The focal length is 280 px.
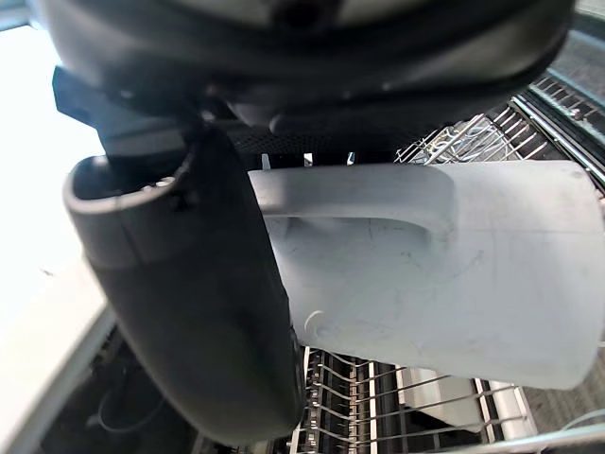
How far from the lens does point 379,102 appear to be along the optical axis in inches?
2.07

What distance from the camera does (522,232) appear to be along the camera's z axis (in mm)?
76

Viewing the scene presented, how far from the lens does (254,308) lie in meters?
0.063

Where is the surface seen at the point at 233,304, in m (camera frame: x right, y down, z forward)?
(-0.015, 0.016, 0.060)

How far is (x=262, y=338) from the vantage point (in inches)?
2.61

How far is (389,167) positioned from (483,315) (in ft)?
0.153

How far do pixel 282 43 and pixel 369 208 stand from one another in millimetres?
43

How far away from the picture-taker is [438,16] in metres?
0.041

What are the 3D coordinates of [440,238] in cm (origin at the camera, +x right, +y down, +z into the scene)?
(3.7, 0.2, 7.8)

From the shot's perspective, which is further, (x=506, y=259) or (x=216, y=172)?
(x=506, y=259)

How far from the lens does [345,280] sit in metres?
0.086

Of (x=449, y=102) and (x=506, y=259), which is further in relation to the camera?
(x=506, y=259)

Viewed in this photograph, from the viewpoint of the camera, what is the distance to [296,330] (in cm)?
8.9

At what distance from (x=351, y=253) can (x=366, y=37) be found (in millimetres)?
57

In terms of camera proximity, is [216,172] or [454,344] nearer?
[216,172]

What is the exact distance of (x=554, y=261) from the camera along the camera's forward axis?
0.239 ft

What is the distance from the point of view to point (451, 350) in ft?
0.255

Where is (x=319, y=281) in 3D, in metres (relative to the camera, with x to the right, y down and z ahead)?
(0.004, 0.016, 0.088)

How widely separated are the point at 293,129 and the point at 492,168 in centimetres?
6.1

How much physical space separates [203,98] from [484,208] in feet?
0.248
